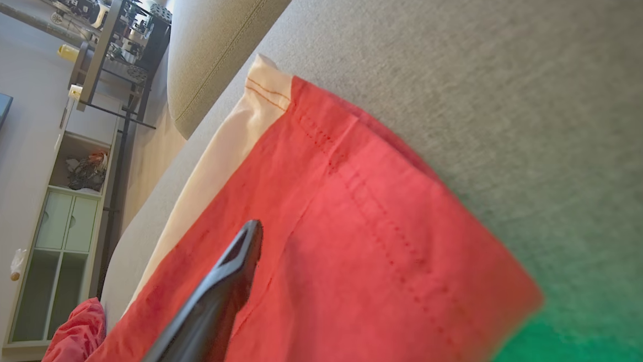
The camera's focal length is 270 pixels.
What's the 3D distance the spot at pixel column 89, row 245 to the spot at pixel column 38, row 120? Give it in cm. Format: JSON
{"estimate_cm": 134}

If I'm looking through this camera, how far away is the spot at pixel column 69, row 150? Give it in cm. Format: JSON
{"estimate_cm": 216}

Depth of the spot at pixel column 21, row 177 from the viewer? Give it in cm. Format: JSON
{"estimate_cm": 189}

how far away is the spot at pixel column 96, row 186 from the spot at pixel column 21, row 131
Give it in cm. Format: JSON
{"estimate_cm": 81}

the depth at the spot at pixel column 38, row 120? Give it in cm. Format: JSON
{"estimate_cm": 217}

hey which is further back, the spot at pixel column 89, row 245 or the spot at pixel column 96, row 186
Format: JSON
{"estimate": "spot at pixel column 96, row 186"}

